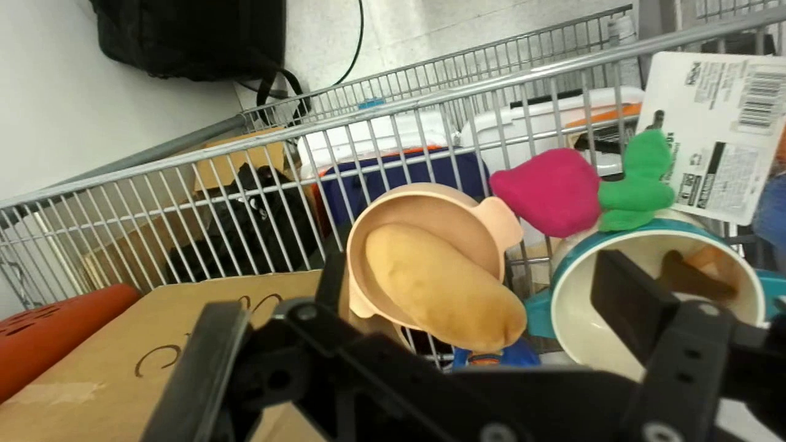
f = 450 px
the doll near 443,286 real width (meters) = 0.062
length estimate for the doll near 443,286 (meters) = 0.132
